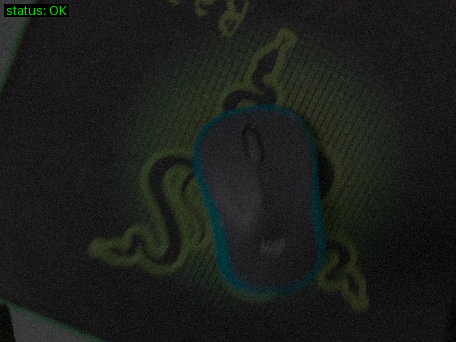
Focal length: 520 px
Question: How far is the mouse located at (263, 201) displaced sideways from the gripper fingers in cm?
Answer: Estimate: 2.3 centimetres right.

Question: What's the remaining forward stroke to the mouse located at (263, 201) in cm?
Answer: It's 11.8 centimetres.

